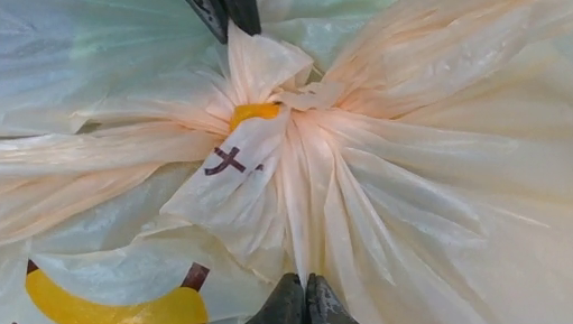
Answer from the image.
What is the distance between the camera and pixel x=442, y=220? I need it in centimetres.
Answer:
14.2 cm
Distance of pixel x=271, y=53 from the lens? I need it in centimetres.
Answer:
14.2 cm
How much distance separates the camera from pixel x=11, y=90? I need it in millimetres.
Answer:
150 mm
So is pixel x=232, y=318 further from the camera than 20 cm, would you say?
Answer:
no
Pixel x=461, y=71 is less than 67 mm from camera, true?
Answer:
no
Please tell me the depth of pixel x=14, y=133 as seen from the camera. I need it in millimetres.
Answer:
145 mm
